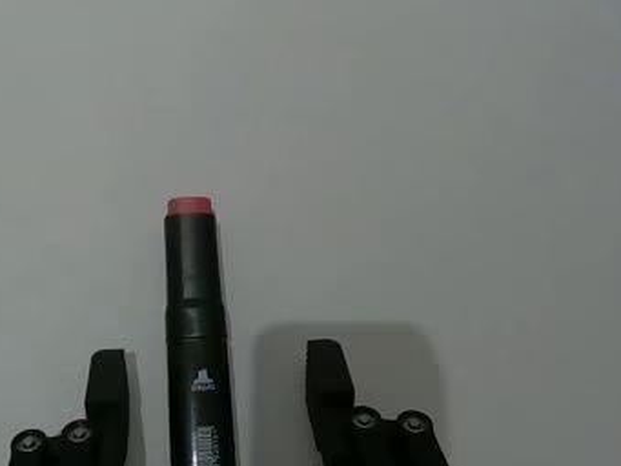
The red-tipped marker pen seen at <192, 279> is at a depth of 7.3in.
The photo places the surface at <81, 28> at a depth of 8.9in.
The distance from the camera to the surface at <243, 121> is 9.0in.
Checking the surface at <221, 119> against the surface at <177, 337>, the one with less depth is the surface at <177, 337>.
In camera coordinates, the surface at <390, 193> has a depth of 9.2in.
The red-tipped marker pen seen at <192, 279> and the surface at <448, 430> are 3.5in apart.
